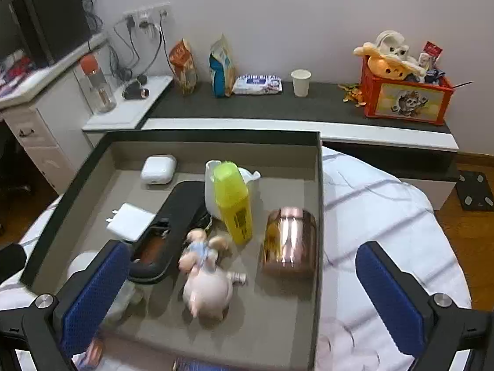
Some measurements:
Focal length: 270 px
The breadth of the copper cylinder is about 0.045 m.
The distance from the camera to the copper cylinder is 0.207 m.
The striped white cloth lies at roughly 0.163 m from the camera.
